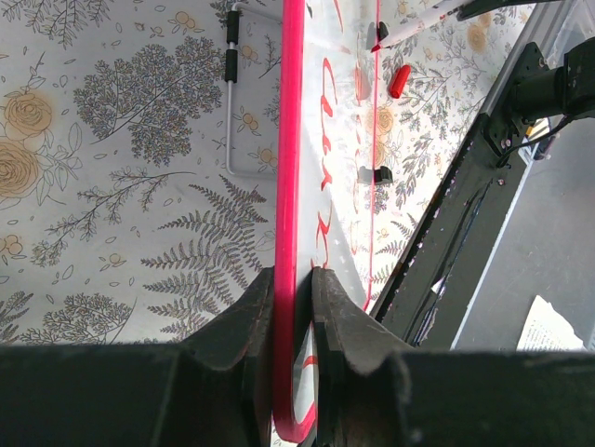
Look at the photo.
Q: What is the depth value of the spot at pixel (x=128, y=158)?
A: 30.9 cm
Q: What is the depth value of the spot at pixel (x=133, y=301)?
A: 30.9 cm
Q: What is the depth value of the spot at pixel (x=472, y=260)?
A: 52.4 cm
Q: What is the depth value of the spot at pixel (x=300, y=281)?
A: 11.9 cm
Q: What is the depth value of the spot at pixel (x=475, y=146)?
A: 53.2 cm
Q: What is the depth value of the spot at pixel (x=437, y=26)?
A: 50.2 cm
